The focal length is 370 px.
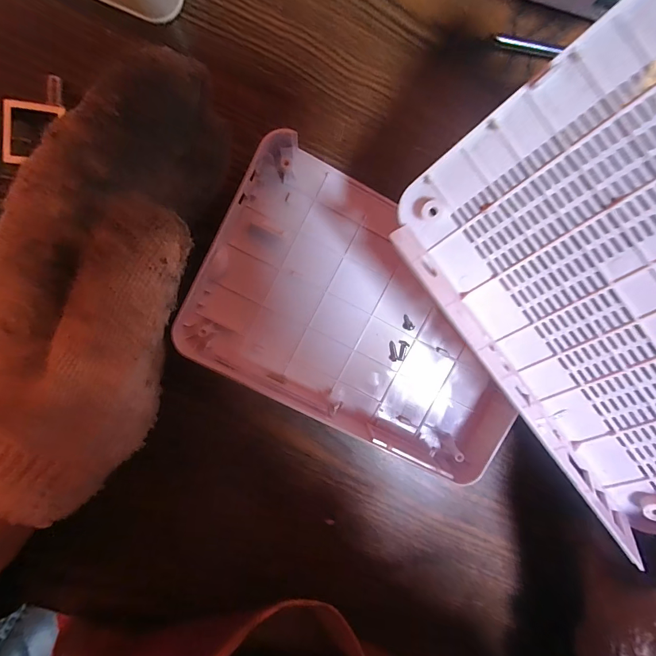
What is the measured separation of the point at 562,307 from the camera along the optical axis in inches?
5.57

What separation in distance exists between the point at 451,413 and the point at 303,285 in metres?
0.116

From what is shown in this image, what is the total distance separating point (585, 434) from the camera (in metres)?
0.155

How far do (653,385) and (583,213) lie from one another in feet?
0.231

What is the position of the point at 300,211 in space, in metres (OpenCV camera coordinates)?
(-0.015, -0.062, 0.198)

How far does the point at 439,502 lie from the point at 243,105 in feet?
0.816

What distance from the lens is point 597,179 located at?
12.3 cm

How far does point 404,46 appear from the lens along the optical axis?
19.2 centimetres

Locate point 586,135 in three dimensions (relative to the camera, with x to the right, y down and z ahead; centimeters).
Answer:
(8.4, -6.3, 12.0)

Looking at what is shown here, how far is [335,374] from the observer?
21.3 centimetres

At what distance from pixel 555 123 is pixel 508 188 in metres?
0.023

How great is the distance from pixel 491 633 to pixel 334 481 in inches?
5.98

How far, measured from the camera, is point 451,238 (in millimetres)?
149

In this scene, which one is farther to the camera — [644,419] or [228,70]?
[228,70]

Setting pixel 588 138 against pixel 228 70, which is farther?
pixel 228 70

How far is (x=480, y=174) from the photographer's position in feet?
0.451

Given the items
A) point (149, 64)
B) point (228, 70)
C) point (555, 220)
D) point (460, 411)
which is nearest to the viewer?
point (149, 64)

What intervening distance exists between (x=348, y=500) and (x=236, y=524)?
0.234ft

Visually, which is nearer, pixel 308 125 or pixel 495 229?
pixel 495 229

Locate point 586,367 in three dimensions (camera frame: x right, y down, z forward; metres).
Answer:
(0.102, 0.016, 0.146)

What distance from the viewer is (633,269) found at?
5.03 inches

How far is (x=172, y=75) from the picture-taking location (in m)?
0.117

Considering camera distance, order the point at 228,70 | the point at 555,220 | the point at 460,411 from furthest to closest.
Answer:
the point at 460,411, the point at 228,70, the point at 555,220
